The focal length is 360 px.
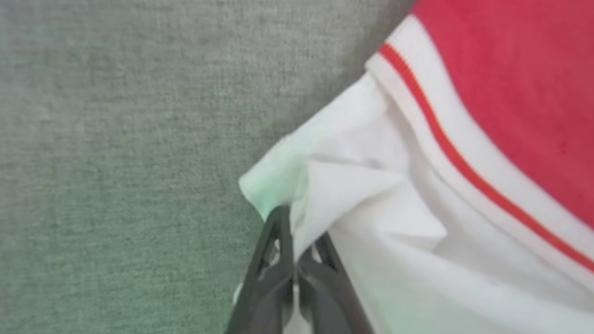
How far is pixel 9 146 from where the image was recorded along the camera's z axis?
0.092 meters

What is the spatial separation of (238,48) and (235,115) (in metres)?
0.019

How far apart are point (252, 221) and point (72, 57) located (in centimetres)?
6.7

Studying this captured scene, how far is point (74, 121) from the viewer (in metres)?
0.095

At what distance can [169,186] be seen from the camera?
0.104m

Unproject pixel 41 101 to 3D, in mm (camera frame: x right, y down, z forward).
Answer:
(-67, -17, 93)

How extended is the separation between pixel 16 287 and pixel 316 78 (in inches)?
4.06

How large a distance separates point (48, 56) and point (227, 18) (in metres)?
0.048

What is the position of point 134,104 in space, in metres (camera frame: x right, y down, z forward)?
(-0.044, -0.017, 0.098)

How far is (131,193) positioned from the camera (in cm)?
10.1

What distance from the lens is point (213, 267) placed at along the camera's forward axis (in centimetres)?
11.1

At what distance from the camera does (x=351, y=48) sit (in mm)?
111

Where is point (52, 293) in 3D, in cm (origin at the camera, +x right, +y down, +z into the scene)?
(-6.8, 3.6, 10.0)

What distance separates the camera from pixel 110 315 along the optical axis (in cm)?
10.5

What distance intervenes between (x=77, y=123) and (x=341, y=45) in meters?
0.078

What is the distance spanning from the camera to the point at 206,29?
10.0 centimetres

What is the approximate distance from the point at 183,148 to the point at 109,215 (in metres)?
0.028

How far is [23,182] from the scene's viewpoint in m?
0.094
